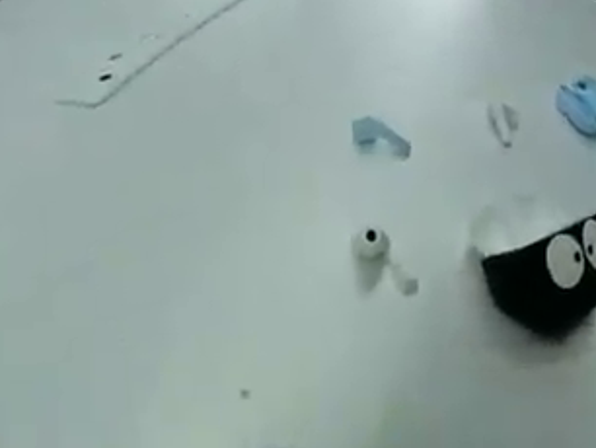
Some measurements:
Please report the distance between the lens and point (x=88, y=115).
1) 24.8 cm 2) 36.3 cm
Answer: 1
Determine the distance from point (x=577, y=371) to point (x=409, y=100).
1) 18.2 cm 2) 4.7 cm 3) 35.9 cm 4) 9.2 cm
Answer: 1
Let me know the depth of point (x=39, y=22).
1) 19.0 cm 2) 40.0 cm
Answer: 2
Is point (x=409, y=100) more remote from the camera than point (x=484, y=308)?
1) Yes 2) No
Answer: 1
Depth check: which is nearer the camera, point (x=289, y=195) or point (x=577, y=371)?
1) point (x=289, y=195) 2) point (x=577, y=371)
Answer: 2
